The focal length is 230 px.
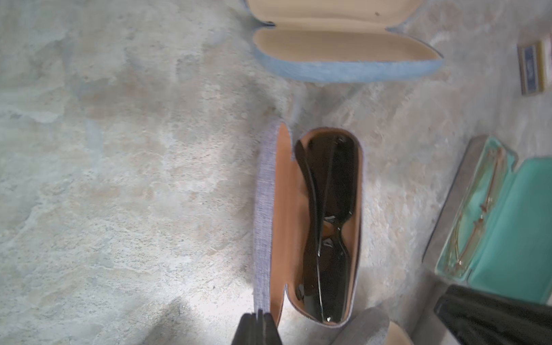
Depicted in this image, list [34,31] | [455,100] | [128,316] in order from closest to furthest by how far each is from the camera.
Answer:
[34,31] < [128,316] < [455,100]

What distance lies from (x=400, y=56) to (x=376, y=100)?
51 millimetres

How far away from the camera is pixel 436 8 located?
25.0 centimetres

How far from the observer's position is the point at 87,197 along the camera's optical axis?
6.11 inches

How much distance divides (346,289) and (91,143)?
20.9 cm

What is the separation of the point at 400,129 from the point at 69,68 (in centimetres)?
28.4

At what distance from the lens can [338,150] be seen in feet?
0.555

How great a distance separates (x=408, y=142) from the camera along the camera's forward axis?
9.99 inches

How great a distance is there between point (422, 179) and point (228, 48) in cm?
23.7

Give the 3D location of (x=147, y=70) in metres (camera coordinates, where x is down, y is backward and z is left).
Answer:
(-0.069, -0.163, 0.093)

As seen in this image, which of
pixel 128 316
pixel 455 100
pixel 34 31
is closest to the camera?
pixel 34 31

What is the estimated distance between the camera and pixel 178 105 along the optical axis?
17.3 centimetres

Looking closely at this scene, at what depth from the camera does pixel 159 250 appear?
0.176m

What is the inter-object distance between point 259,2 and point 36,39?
0.150m

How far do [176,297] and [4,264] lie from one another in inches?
4.69

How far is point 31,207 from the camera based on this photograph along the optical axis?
5.65 inches

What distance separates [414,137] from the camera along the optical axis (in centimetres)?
25.6

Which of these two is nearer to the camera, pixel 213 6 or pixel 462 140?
pixel 213 6

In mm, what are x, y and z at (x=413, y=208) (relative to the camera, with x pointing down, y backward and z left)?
(39, -266, -154)

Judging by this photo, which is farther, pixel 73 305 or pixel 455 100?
pixel 455 100

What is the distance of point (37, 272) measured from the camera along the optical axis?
0.147 m

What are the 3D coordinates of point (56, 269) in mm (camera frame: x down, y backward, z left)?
(67, -151, 161)
